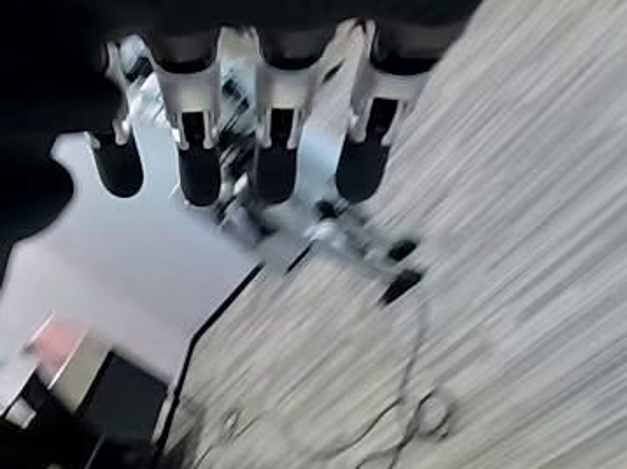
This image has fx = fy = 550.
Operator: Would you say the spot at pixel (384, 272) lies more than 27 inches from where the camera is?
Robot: yes
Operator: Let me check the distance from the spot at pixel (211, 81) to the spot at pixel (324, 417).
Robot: It's about 1477 millimeters.
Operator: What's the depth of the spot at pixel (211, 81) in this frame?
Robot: The depth is 144 millimeters.
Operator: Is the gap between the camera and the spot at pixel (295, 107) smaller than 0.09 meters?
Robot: no
